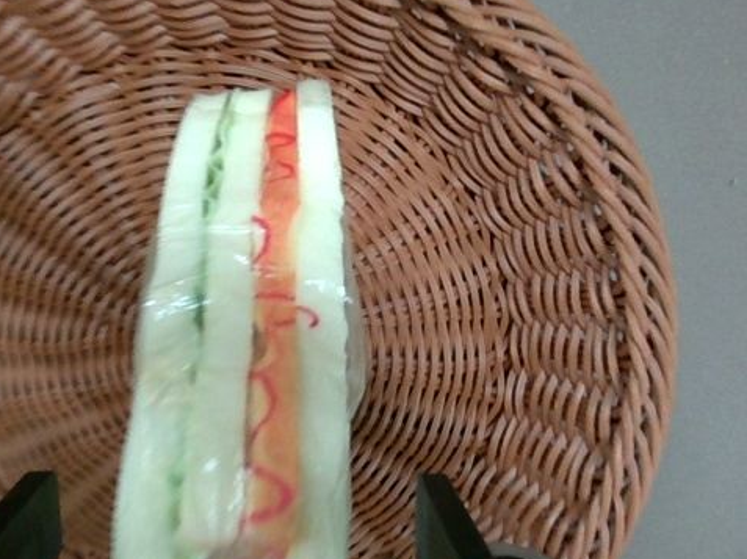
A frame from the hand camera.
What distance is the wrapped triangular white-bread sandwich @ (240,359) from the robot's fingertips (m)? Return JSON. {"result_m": 0.045}
